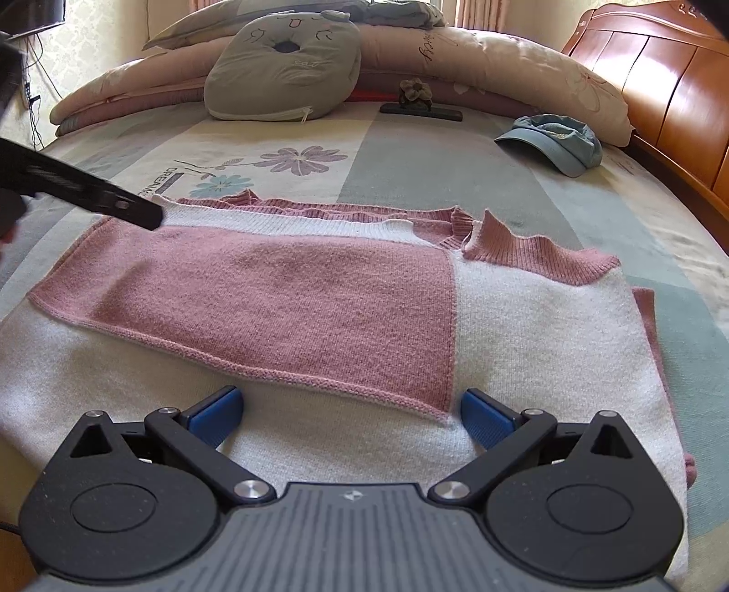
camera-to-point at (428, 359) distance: 15.0 cm
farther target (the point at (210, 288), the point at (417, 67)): the point at (417, 67)
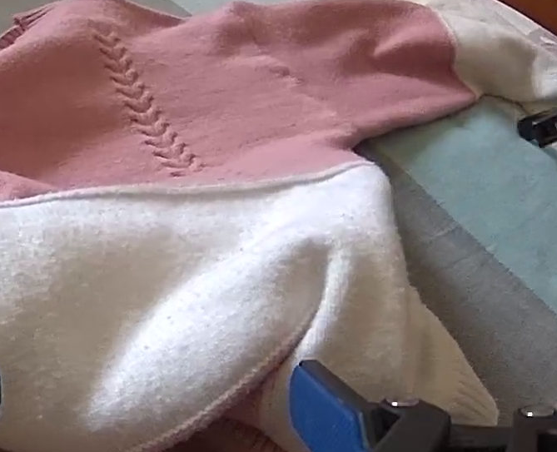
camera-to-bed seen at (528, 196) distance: 42.9 cm
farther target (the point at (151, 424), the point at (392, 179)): the point at (392, 179)
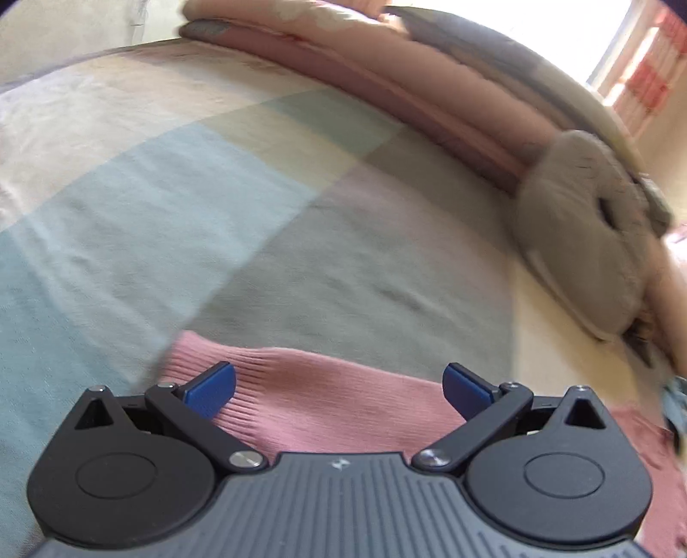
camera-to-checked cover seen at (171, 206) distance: 21.1 cm
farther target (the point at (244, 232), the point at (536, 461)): the point at (244, 232)
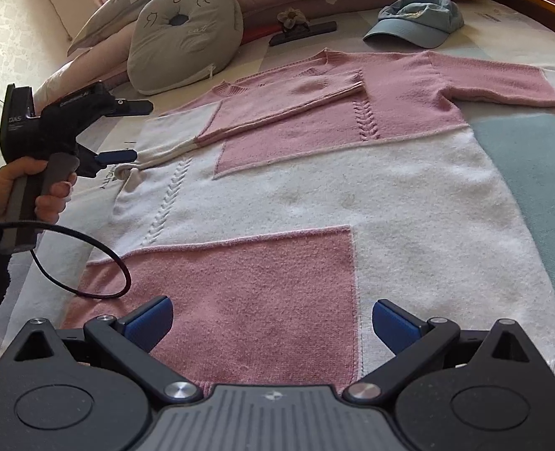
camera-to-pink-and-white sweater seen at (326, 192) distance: 27.4 cm
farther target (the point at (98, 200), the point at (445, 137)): the point at (98, 200)
